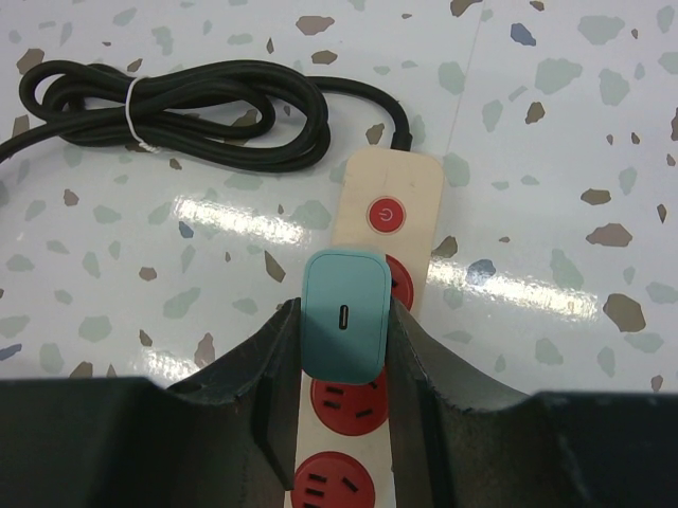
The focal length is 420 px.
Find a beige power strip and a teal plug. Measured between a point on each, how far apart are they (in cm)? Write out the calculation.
Beige power strip: at (389, 203), depth ≈ 18.8 cm
Teal plug: at (346, 283), depth ≈ 13.0 cm
Gap across the image ≈ 3.8 cm
Depth gap = 18.8 − 13.0 = 5.8 cm
Total distance = √(gap across the image² + depth gap²) = √(3.8² + 5.8²) = 6.9 cm
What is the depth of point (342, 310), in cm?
13.1
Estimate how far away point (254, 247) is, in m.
0.223
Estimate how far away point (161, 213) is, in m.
0.230
